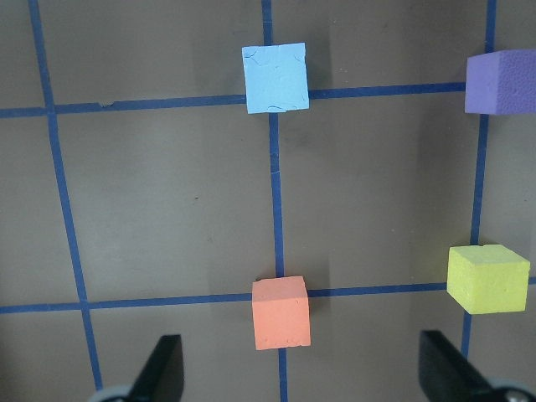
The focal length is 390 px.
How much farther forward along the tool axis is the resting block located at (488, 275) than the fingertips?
0.255 metres
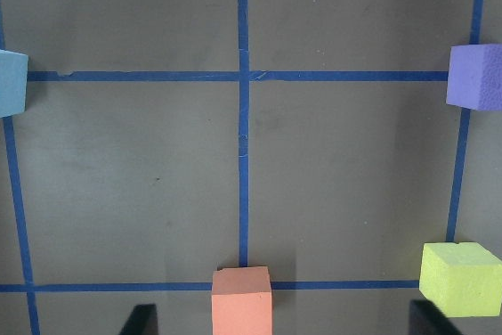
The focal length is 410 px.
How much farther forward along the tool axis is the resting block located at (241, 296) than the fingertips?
0.247 metres
